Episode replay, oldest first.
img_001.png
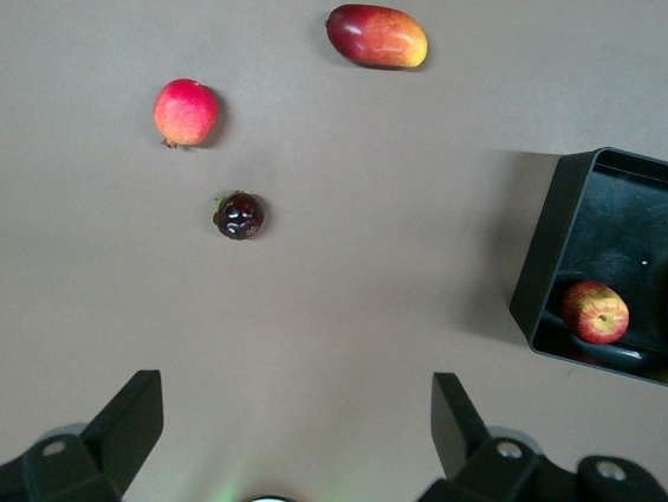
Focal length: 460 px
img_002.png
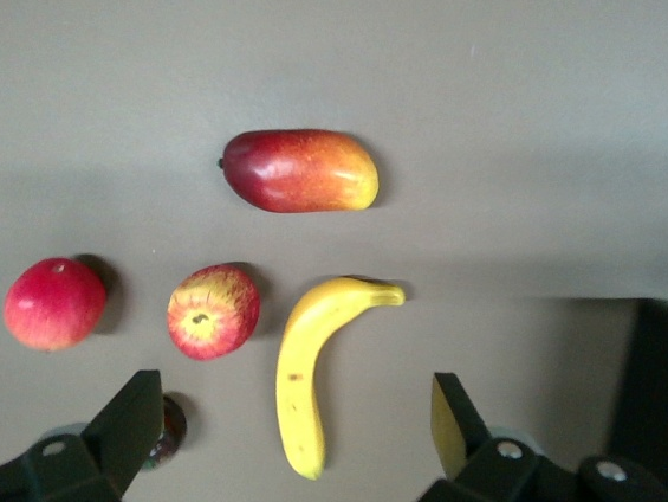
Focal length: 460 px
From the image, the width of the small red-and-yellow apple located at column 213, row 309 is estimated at 7.6 centimetres.
